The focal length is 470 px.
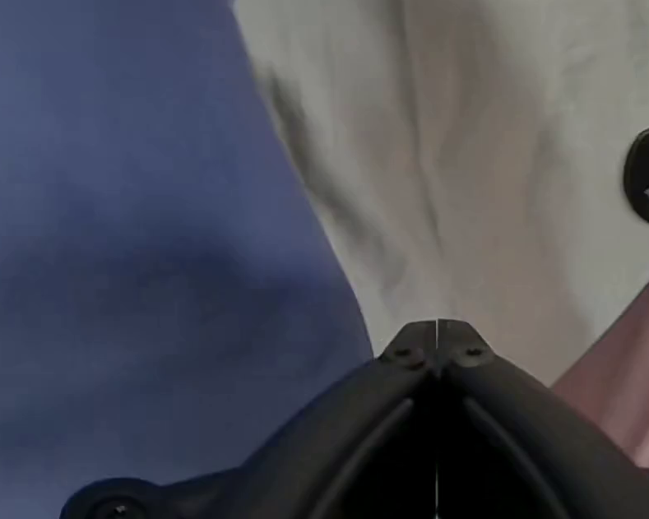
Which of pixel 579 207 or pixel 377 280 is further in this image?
pixel 579 207

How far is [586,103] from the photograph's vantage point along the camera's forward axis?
0.663 feet

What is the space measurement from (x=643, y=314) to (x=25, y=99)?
0.975 feet

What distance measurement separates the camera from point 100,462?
12.4 cm

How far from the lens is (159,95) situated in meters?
0.13

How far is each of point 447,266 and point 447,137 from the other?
0.163ft

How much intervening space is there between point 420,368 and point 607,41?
0.23 meters

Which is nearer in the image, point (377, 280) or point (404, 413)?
point (404, 413)

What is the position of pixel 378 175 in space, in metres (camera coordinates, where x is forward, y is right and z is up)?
(0.159, 0.019, 0.029)

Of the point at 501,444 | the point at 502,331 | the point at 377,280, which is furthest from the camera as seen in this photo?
the point at 502,331

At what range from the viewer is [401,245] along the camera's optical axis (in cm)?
16.4

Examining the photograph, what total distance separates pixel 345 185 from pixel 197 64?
6.2cm

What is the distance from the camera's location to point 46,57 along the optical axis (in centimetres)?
11.3

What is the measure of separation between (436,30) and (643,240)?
171 millimetres

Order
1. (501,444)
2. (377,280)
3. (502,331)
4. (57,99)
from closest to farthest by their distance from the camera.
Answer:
(501,444), (57,99), (377,280), (502,331)

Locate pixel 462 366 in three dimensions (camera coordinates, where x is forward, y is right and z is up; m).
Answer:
(0.088, 0.025, -0.021)

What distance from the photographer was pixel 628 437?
0.20m

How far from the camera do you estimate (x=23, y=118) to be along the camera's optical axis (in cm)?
11.3

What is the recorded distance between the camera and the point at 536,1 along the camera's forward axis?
0.19 metres

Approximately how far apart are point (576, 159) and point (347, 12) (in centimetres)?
13.2

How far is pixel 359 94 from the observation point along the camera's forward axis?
0.15 metres

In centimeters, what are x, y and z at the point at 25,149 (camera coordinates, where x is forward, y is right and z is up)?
(11.4, -8.4, 2.4)

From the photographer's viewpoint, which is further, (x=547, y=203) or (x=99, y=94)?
(x=547, y=203)
